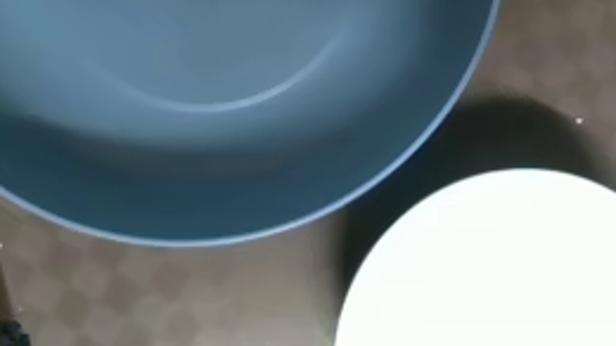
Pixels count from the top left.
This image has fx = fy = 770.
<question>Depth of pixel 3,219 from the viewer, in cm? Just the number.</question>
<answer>28.3</answer>
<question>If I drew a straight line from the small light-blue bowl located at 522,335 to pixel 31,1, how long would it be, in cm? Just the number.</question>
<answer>21.3</answer>
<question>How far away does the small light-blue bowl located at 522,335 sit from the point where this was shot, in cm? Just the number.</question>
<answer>28.6</answer>
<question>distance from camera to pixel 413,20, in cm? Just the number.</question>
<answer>26.6</answer>
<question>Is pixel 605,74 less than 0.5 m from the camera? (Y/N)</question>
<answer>Y</answer>
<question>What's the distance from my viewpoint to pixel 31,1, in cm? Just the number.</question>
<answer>27.2</answer>
